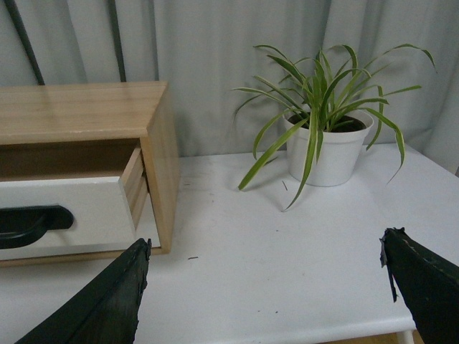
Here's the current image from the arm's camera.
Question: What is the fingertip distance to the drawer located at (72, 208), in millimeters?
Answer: 222 millimeters

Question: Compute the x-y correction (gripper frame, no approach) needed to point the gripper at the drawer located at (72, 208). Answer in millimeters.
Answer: left by 153 millimeters and down by 87 millimeters

